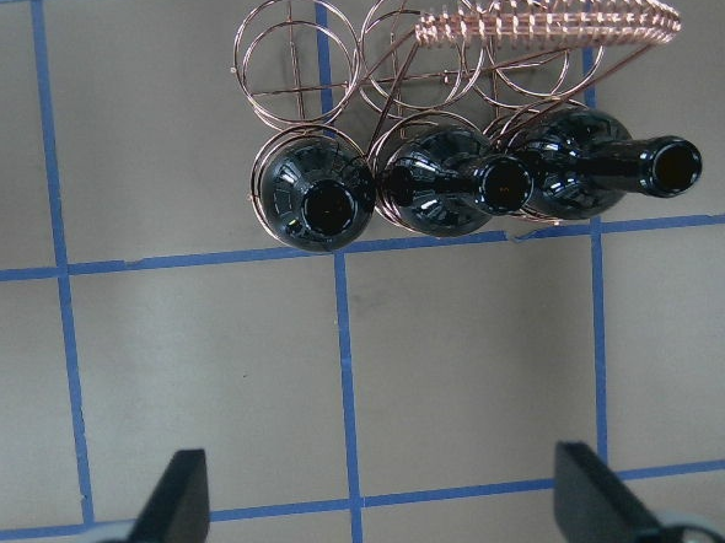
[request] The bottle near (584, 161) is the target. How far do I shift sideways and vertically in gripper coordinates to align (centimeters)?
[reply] The alignment correction needed for the bottle near (584, 161) in gripper coordinates is 13.1 cm right and 9.3 cm up.
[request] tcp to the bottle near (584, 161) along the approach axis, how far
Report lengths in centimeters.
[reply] Along the gripper's pointing direction, the bottle near (584, 161) lies ahead of the fingertips by 17.4 cm.
